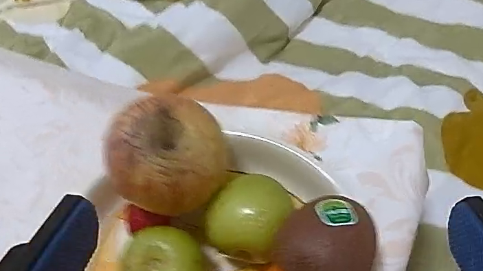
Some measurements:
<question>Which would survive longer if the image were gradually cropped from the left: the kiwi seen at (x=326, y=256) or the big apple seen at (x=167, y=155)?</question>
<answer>the kiwi</answer>
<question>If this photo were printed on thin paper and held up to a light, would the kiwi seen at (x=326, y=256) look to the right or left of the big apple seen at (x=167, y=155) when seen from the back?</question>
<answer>left</answer>
